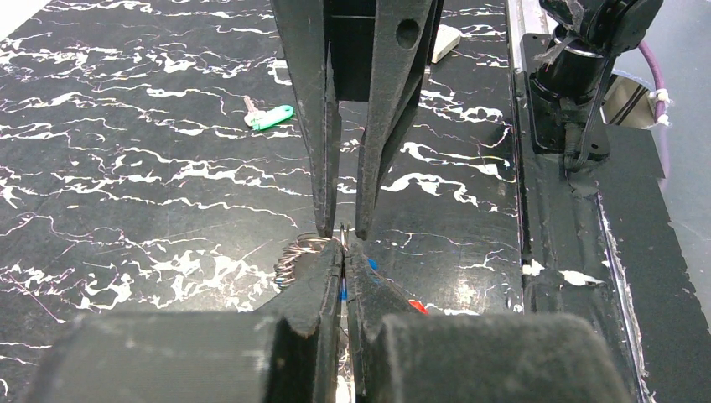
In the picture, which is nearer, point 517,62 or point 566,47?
point 566,47

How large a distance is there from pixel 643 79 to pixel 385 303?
49.7 centimetres

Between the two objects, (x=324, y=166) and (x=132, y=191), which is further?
(x=132, y=191)

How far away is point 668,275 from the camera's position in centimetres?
28.0

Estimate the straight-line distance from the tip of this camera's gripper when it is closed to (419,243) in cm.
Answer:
17.0

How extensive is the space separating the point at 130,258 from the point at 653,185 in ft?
1.550

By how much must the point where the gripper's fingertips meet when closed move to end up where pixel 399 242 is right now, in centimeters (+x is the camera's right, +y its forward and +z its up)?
(4.5, 15.9, -1.4)

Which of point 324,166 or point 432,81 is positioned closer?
point 324,166

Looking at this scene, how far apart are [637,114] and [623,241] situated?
175 mm

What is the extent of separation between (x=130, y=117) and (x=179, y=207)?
0.516 ft

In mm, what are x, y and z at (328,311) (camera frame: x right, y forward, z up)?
(-5, 79, -23)

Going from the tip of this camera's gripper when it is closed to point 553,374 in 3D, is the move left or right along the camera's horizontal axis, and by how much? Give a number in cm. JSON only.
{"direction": "right", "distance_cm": 1.9}

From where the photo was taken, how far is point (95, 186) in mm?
358

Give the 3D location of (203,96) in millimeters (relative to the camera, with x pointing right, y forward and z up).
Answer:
(-172, 427, 129)

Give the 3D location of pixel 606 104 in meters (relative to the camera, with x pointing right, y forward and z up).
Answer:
(0.290, 0.403, 0.113)

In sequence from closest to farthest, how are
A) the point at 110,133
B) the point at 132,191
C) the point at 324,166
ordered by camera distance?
the point at 324,166, the point at 132,191, the point at 110,133

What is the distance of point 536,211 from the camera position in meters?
0.323

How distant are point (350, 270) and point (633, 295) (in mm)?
272

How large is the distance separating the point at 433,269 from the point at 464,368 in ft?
0.894

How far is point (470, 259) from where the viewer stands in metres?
0.297

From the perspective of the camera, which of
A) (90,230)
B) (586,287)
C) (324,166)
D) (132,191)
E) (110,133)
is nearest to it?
(324,166)

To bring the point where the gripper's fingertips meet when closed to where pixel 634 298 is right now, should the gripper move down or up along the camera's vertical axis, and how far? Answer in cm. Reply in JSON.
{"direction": "down", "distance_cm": 5.3}

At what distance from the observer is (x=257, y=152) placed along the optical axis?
1.225 ft

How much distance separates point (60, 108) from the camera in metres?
0.427

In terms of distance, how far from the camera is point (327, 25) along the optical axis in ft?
0.425

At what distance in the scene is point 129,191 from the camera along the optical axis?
35.2 centimetres

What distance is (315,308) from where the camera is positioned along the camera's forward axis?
0.079 m
